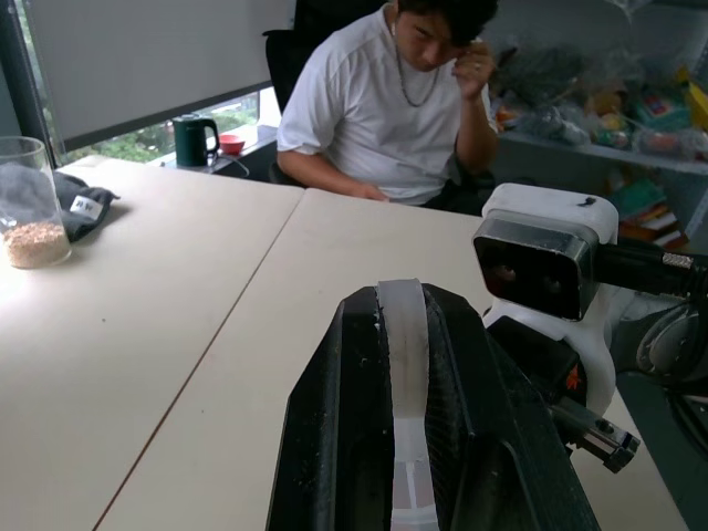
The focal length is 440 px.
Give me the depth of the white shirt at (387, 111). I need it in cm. It's roughly 96.7 cm from the lens.
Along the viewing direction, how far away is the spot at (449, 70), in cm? Approximately 97.0 cm.
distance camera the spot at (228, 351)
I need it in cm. Estimated at 38.7 cm.
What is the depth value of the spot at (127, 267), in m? The depth is 0.475 m.
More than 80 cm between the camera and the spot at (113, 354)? nope
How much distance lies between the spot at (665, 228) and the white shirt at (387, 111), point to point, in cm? About 106.1 cm apart.
